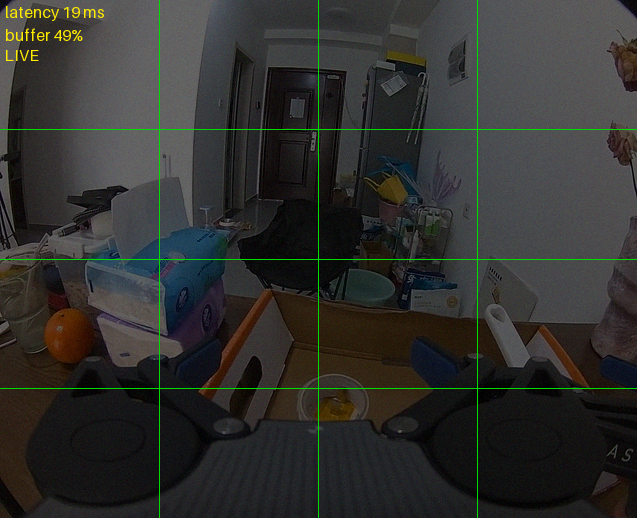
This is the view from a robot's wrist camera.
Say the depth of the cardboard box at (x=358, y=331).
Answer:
0.31 m
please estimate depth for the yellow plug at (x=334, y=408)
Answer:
0.19 m
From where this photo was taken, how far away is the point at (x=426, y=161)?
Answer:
2.31 m
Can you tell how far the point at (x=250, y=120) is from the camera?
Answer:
3.61 m
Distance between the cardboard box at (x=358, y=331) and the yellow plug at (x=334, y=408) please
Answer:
0.13 m
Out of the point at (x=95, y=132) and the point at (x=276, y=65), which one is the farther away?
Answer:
the point at (x=276, y=65)
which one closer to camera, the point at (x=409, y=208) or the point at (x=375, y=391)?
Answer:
the point at (x=375, y=391)
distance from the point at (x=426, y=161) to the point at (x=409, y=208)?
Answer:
0.74 m
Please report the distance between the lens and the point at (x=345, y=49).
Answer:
3.48 m
